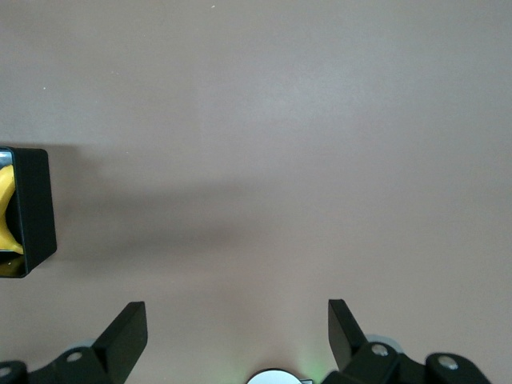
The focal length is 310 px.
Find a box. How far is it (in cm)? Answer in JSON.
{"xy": [36, 208], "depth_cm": 58.1}
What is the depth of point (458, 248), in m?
0.654
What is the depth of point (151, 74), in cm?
59.1
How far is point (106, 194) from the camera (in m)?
0.640
